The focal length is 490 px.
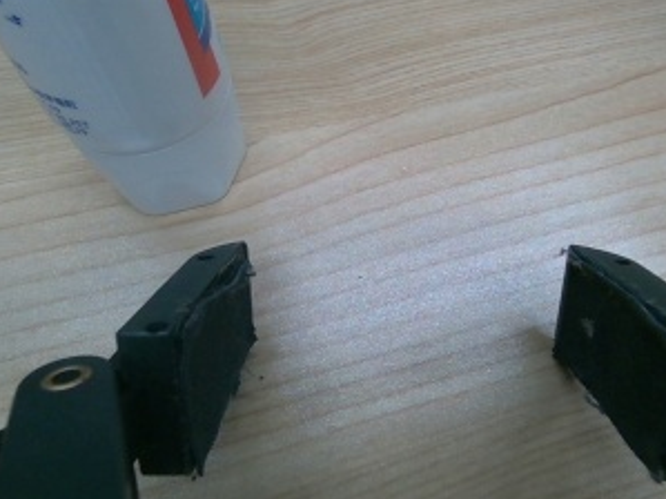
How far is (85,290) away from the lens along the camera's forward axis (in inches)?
4.52

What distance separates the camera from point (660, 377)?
6.3cm

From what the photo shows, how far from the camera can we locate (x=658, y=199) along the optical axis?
0.395 ft

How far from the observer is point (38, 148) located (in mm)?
137

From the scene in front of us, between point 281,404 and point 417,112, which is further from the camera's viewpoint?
point 417,112

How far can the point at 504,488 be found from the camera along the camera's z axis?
90mm

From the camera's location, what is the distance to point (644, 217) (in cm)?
11.8

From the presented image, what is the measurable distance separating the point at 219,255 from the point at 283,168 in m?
0.048

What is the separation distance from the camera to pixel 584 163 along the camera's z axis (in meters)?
0.127

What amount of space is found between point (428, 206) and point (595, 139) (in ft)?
0.176

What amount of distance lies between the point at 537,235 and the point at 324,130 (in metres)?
0.064

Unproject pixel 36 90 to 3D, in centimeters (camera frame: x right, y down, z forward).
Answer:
(-5.3, -2.8, 8.8)

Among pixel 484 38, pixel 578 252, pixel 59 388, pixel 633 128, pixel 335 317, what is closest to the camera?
pixel 59 388

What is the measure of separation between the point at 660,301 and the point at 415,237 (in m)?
0.059

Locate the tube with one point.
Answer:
(125, 87)

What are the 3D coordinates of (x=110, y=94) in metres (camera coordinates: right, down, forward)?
(-0.039, -0.027, 0.087)

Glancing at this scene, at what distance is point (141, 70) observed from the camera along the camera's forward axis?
0.281 feet

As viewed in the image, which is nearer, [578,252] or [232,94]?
[578,252]
